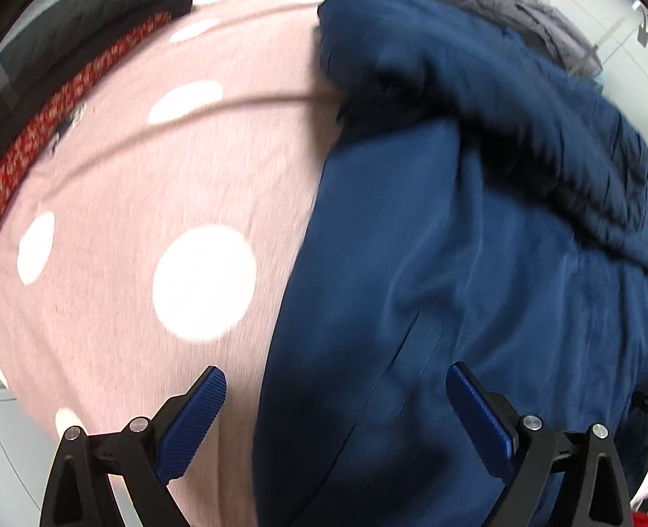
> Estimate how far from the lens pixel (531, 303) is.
About 15.4 centimeters
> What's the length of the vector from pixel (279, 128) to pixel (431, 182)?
About 11.5 centimeters
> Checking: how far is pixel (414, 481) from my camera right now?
About 11.4 centimeters
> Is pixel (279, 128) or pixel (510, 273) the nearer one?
Pixel (510, 273)
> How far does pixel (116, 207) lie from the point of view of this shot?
About 16.2 centimeters
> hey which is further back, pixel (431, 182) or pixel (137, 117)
Pixel (137, 117)
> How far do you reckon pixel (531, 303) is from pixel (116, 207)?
About 31.0 centimeters
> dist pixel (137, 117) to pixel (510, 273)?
About 33.4 centimeters
